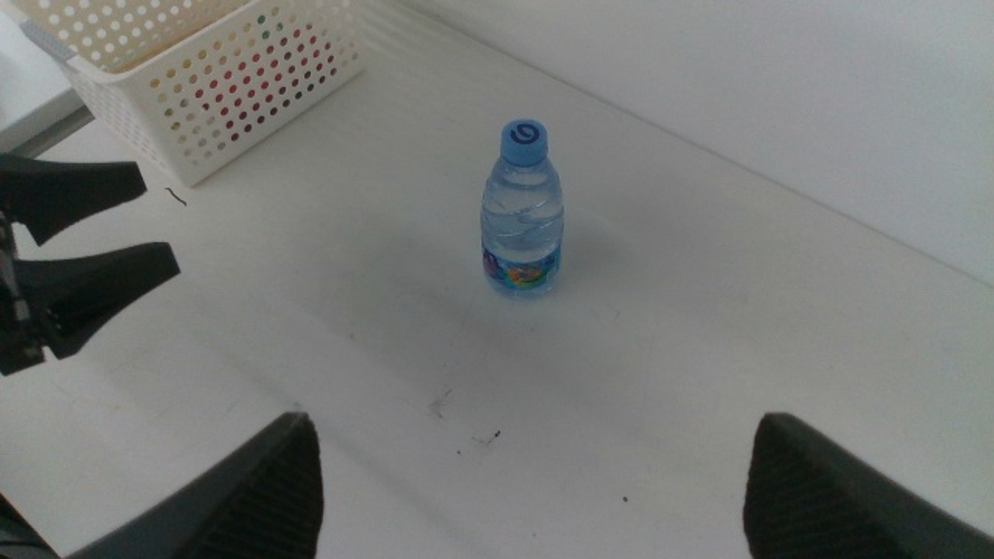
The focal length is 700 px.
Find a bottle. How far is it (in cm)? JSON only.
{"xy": [522, 193], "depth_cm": 48.5}
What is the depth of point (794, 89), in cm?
58.6
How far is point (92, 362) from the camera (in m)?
0.549
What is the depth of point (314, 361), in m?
0.547
